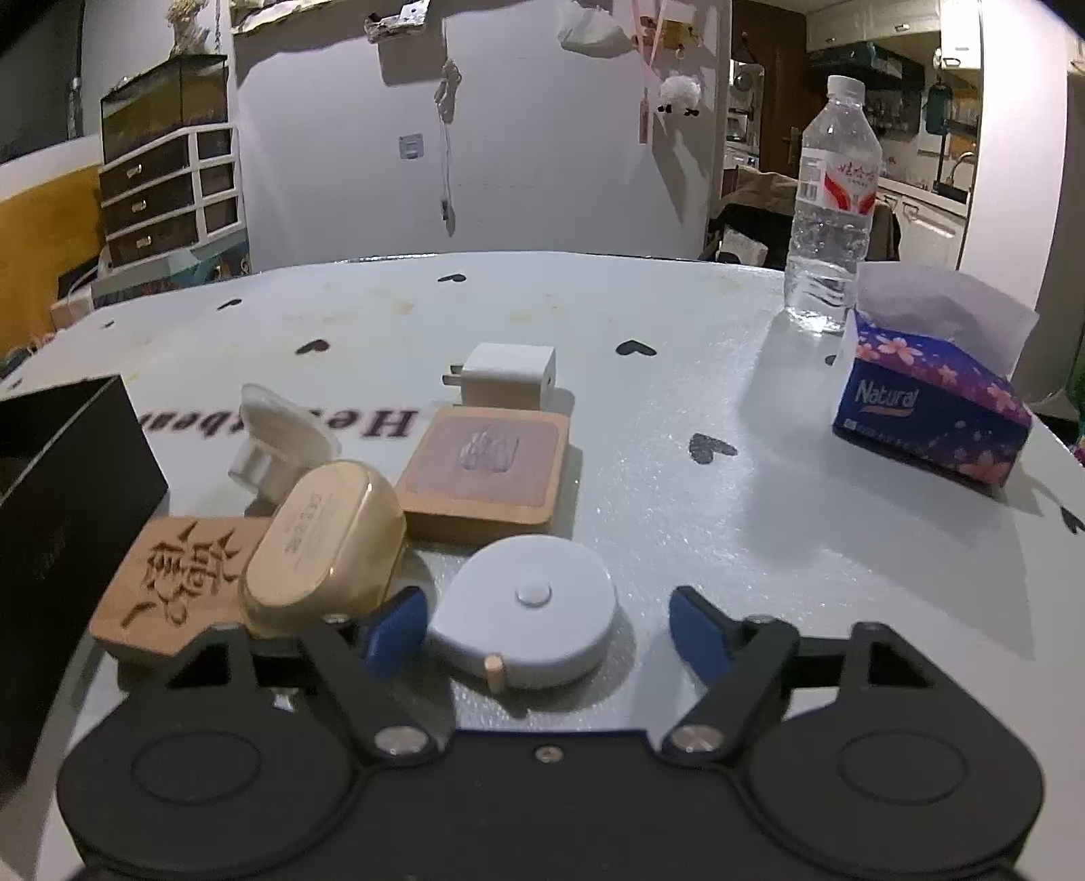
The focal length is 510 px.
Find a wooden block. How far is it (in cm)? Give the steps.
Position in the image: (480, 478)
Endpoints: (405, 469), (559, 483)
Apparent size = sqrt((559 - 405)^2 + (483 - 469)^2) = 155 px
True size ≈ 6.1 cm
Depth = focal length * true size / apparent size = 510 * 6.1 / 155 = 20.1 cm
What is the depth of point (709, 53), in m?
0.729
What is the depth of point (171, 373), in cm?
31.3
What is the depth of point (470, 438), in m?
0.210
